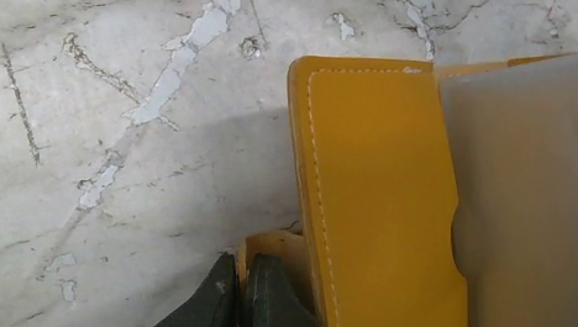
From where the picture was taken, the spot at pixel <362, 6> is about 17 cm away.
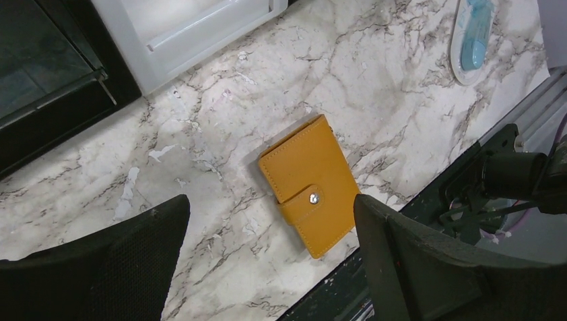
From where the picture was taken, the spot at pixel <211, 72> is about 22 cm away.
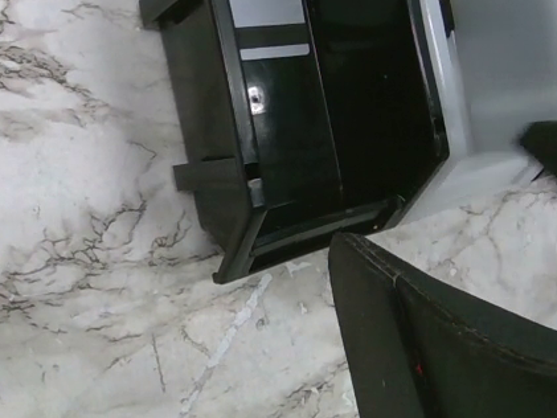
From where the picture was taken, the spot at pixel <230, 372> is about 33 cm away.
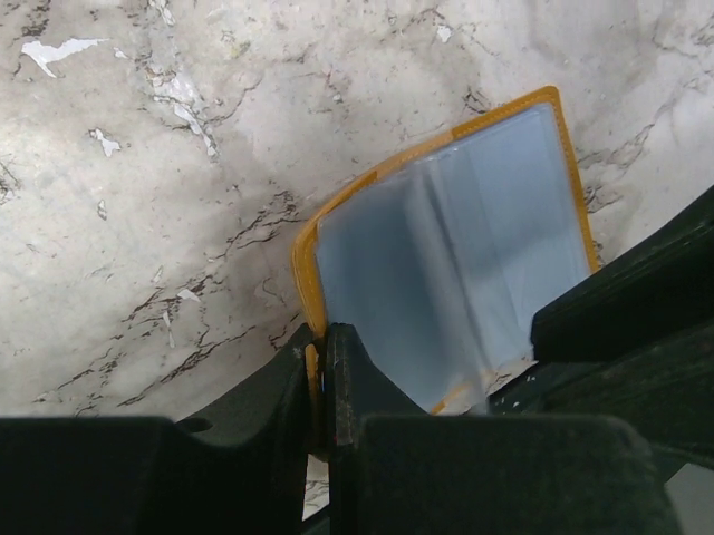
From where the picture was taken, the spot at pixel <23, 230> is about 13 cm away.
